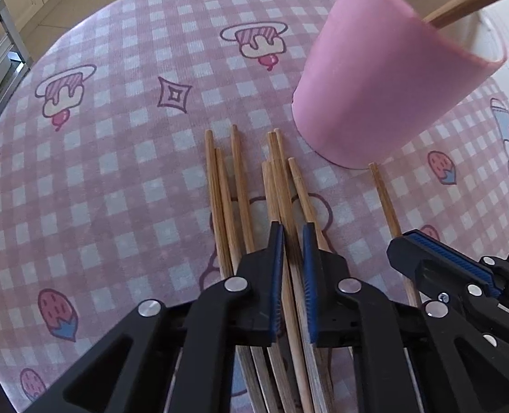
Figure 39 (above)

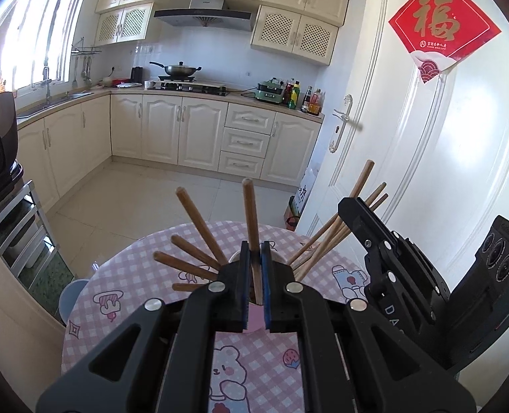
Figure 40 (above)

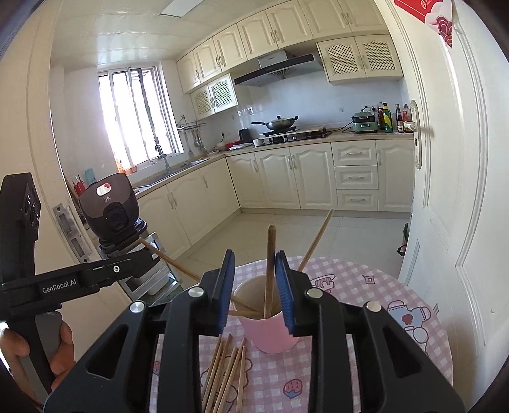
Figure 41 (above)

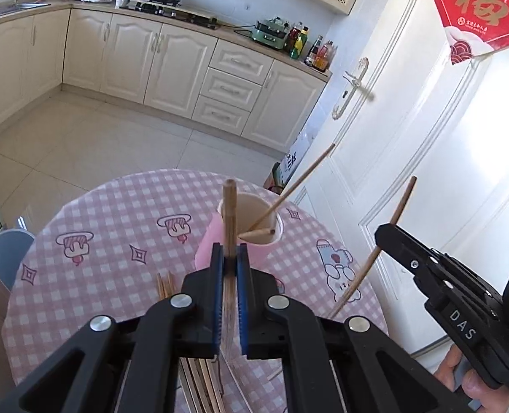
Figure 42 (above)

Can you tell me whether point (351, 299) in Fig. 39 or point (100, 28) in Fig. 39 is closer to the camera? point (351, 299) in Fig. 39
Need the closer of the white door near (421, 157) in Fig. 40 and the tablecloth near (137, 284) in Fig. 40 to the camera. the tablecloth
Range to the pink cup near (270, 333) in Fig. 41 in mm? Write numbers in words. two hundred seven millimetres
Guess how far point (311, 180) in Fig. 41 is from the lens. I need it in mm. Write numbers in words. one thousand eight hundred millimetres
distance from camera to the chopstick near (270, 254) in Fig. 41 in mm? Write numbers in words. one hundred twenty-five millimetres
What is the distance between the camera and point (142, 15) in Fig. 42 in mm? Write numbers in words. one thousand two hundred seventy-six millimetres
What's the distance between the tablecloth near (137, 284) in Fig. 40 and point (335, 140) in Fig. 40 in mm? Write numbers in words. seven hundred eighty-eight millimetres
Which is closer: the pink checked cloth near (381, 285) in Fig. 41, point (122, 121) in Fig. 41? the pink checked cloth near (381, 285) in Fig. 41
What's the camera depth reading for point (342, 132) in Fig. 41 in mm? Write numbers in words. one thousand seven hundred two millimetres
